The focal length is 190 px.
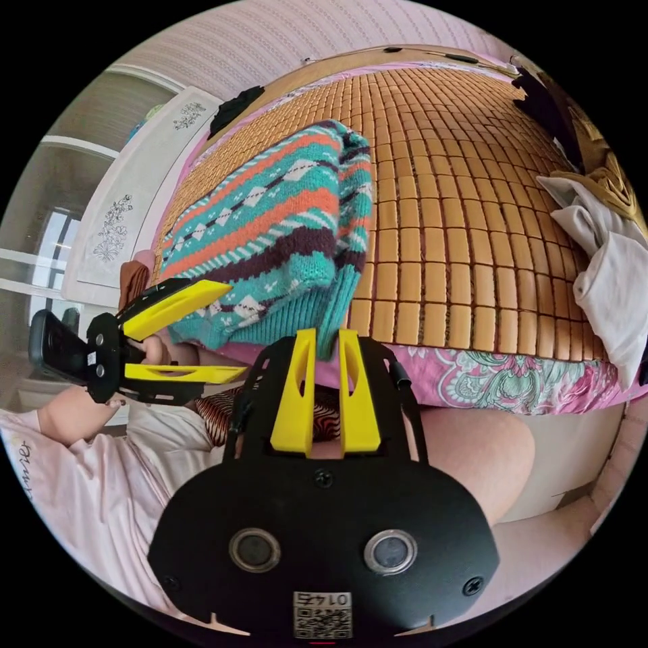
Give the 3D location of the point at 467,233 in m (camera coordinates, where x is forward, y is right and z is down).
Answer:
(0.145, 0.145, -0.098)

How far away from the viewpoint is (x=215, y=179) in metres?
0.437

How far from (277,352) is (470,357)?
0.169m

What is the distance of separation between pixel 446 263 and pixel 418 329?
0.072 meters

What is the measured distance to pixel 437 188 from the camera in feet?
0.523

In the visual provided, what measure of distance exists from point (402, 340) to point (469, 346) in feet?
0.212

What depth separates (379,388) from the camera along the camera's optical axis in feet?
0.256

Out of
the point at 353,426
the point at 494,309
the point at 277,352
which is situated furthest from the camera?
the point at 494,309

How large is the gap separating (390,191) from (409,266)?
0.348ft

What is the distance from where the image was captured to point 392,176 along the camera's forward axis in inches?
7.29

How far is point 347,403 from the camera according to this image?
72 mm

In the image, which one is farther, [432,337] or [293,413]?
[432,337]

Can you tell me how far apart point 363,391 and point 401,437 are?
0.025 meters

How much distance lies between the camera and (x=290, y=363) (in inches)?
3.58

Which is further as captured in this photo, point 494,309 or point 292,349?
point 494,309

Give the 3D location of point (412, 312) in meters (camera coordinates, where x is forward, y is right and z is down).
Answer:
(0.169, 0.083, -0.018)

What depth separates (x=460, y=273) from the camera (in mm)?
149

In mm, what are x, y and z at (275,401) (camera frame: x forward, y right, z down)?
(72, -20, 29)

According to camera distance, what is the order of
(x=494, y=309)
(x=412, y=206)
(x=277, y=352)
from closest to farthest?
(x=277, y=352) → (x=494, y=309) → (x=412, y=206)

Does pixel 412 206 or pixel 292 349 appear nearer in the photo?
pixel 292 349

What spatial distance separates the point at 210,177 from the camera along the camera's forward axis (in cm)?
46.5

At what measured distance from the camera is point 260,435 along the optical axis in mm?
60

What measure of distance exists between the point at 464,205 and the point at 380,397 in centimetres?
22.1
